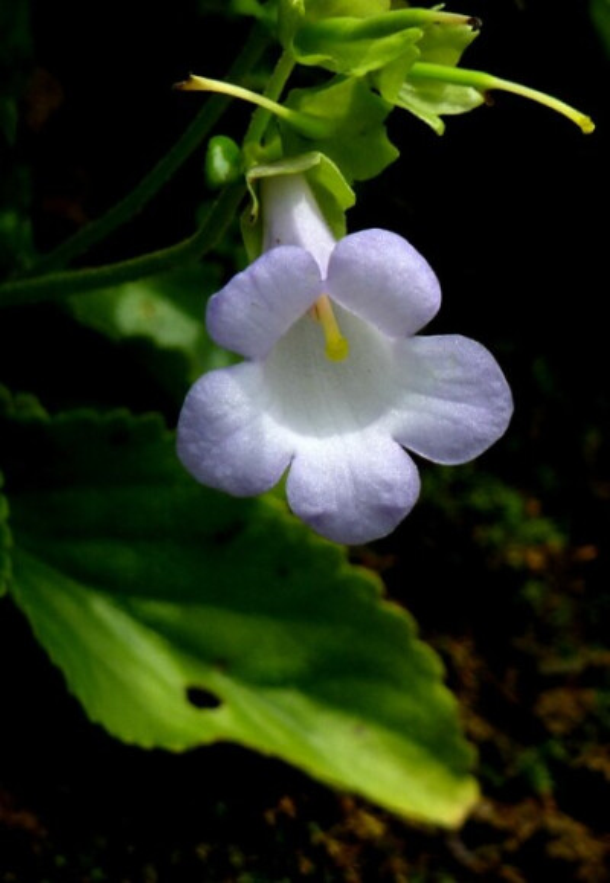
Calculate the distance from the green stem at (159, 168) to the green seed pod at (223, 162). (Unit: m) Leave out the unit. 0.023
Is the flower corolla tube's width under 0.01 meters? No.
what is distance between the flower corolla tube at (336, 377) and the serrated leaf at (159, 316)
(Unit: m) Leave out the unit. 0.051
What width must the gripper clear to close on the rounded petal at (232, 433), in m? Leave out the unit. 0.011
